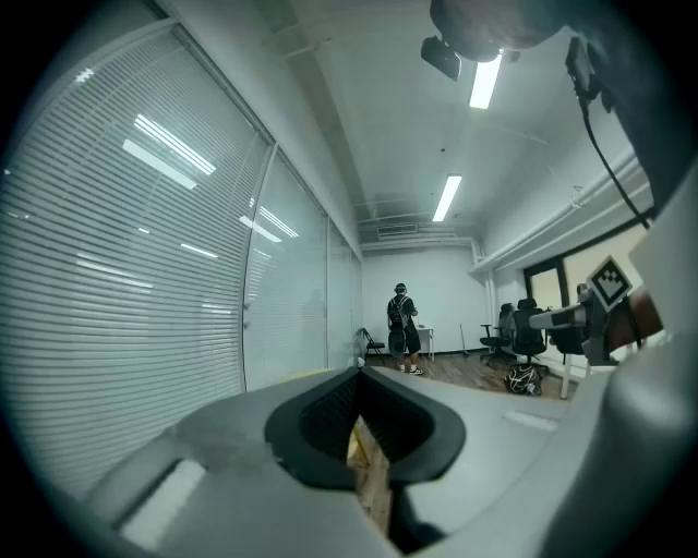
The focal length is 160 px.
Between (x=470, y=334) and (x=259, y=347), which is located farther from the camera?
(x=470, y=334)

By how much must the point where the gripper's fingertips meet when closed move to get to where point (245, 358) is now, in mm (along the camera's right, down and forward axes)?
(-577, 364, 634)

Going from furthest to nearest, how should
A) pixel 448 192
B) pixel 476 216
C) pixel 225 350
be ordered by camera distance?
pixel 476 216 → pixel 448 192 → pixel 225 350

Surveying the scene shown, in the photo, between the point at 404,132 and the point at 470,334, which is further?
the point at 470,334

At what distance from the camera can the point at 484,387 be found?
5.600 ft

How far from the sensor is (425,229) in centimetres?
384.7

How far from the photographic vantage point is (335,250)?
2.319 meters

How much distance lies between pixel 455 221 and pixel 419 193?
139.9 cm

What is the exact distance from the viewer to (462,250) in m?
3.972

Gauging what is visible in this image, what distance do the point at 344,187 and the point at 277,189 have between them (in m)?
2.239

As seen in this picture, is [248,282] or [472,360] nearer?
[248,282]

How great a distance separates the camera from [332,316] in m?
1.985

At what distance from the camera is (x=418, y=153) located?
7.001ft

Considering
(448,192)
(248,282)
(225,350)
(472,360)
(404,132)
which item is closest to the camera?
(225,350)

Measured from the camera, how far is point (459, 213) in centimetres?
343.4

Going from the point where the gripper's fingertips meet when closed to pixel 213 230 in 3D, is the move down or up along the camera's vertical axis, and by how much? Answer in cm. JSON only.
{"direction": "up", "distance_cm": 29.1}

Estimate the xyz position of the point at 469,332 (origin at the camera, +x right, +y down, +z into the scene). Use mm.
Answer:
(2973, 1341, 3557)

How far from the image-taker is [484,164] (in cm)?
200.6

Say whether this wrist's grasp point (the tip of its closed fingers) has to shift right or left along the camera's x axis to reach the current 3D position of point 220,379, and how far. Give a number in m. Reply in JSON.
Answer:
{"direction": "left", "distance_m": 0.619}

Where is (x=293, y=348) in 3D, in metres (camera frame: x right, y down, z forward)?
(-0.452, 0.529, 1.186)

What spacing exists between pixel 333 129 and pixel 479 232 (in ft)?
13.632

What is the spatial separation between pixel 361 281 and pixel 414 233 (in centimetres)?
181.1

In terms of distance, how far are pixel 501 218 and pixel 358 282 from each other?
3.617 metres

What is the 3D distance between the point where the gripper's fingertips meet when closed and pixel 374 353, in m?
4.191

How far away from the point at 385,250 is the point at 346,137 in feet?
9.603

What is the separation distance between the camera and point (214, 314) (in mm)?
614

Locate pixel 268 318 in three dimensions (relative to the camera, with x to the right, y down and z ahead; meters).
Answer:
(-0.530, 0.246, 0.969)
